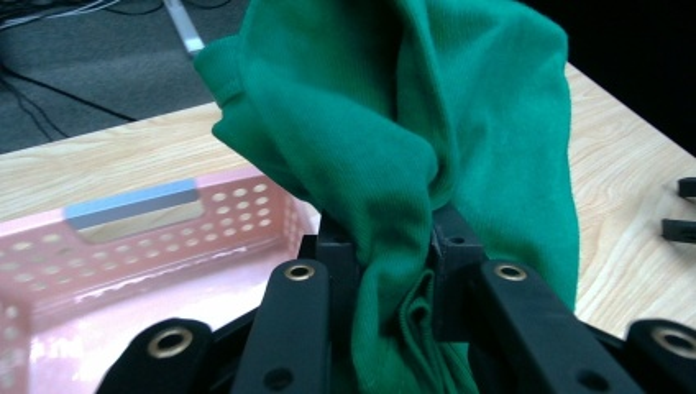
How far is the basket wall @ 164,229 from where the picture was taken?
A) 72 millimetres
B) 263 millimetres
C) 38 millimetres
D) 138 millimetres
B
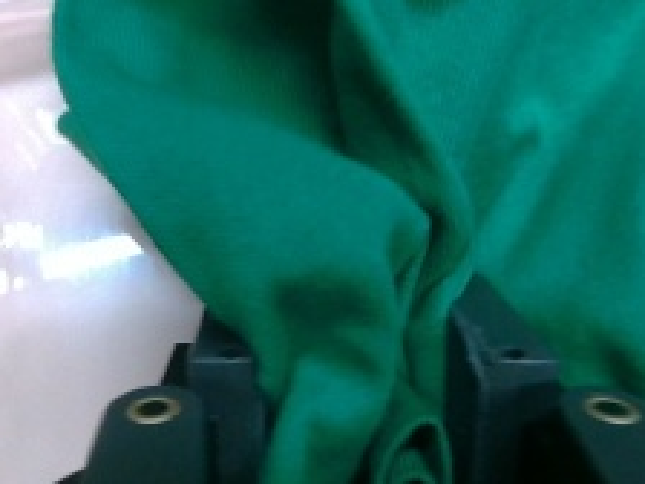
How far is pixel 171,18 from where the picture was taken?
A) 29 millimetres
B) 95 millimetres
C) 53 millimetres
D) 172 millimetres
B
